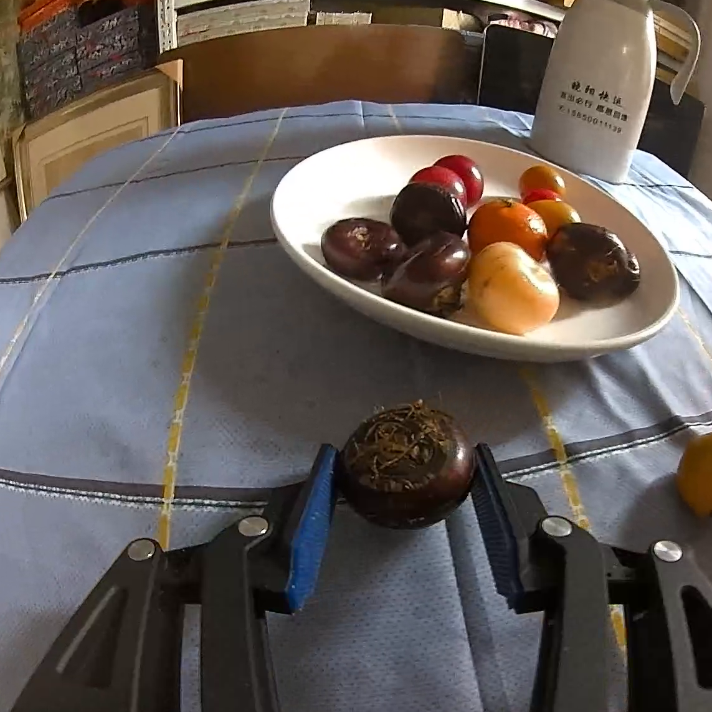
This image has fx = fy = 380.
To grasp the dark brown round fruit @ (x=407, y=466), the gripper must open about 4.0 centimeters.
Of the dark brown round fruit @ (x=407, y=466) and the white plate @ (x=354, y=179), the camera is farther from the white plate.
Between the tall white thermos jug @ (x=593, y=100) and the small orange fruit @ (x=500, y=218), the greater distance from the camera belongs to the tall white thermos jug.
